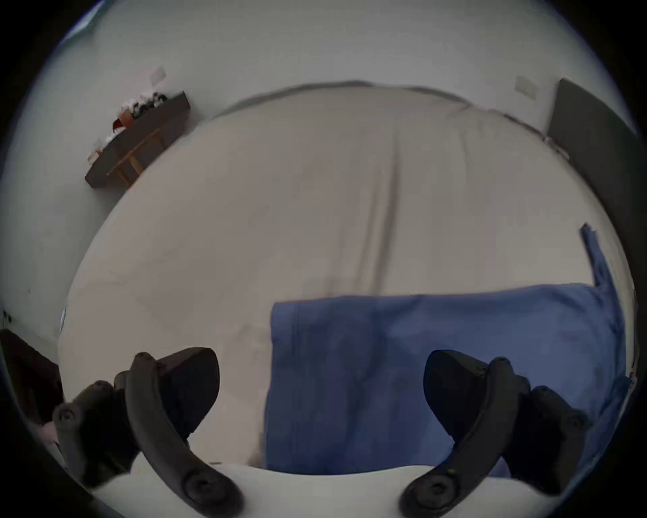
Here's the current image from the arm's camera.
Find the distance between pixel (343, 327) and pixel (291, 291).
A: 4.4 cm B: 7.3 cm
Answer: A
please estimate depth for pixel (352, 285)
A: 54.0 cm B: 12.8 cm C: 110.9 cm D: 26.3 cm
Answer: B
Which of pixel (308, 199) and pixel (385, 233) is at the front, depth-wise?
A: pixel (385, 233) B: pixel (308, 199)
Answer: A
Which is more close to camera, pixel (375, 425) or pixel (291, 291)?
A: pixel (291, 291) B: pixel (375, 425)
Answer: B
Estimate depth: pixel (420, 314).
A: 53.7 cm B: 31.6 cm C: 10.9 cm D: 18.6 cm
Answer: C
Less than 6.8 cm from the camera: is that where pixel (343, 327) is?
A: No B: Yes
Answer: A
